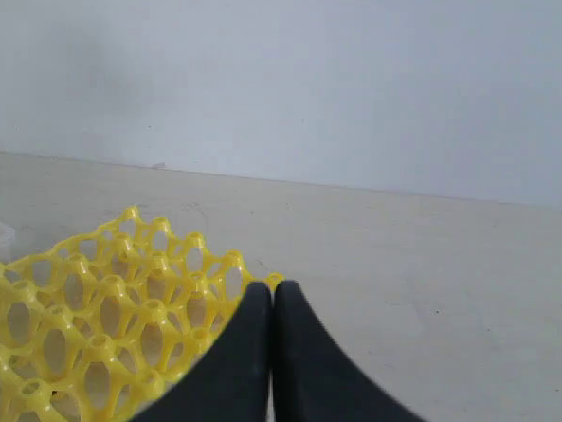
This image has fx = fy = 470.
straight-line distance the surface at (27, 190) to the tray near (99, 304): 292 mm
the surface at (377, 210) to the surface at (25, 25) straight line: 533 mm
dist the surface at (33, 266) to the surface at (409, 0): 510 mm
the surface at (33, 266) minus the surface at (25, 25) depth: -179 mm
